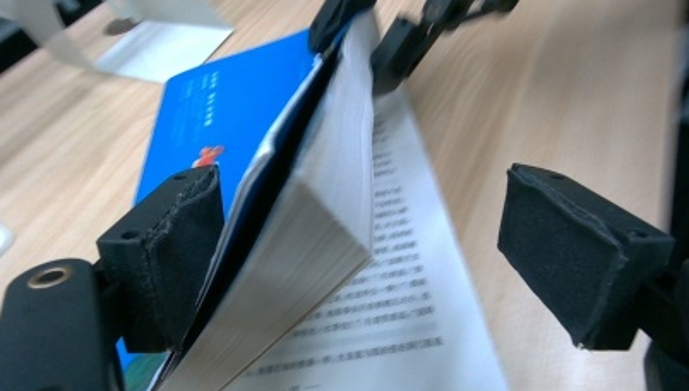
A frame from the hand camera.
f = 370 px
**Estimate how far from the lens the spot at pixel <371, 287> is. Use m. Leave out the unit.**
0.186

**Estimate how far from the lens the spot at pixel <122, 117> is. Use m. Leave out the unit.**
0.313

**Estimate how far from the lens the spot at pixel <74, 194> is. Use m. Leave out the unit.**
0.266

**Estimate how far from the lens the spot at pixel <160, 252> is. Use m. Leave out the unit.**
0.069

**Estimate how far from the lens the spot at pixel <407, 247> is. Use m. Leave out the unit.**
0.195

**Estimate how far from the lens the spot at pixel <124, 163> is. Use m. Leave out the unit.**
0.276

